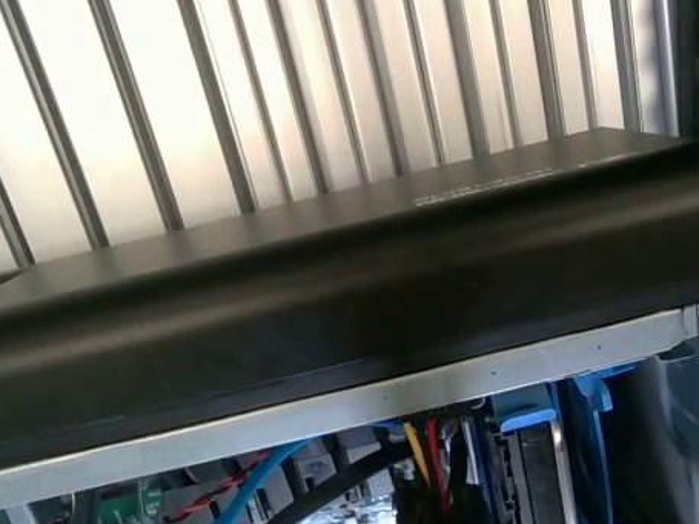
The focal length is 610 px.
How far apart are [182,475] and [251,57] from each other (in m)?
0.19

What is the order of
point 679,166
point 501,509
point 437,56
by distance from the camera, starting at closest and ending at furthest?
point 679,166, point 501,509, point 437,56

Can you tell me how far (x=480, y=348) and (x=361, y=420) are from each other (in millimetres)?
36

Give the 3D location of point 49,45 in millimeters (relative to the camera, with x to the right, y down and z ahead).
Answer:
(-142, -103, 296)

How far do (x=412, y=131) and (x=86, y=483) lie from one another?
0.706 ft

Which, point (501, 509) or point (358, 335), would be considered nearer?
point (358, 335)

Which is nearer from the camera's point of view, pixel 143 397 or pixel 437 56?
pixel 143 397

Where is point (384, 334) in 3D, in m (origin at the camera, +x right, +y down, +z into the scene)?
(0.009, 0.018, 0.149)

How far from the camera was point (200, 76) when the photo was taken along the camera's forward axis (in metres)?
0.30

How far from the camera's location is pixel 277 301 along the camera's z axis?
0.15 m

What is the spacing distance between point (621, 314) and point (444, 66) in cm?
18.6

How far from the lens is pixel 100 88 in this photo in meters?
0.30

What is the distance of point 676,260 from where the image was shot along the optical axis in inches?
5.66

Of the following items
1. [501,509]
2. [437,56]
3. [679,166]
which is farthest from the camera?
[437,56]

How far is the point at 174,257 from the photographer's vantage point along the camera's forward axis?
0.18 m

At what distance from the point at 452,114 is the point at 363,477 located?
182mm

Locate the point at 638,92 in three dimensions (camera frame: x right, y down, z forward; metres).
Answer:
(0.148, -0.087, 0.300)

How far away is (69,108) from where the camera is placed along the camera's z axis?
0.30 meters

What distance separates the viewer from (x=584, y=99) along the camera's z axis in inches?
11.85

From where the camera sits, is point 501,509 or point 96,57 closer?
point 501,509

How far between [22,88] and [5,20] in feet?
0.10

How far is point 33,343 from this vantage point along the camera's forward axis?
153mm

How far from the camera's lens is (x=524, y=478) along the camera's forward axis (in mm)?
182
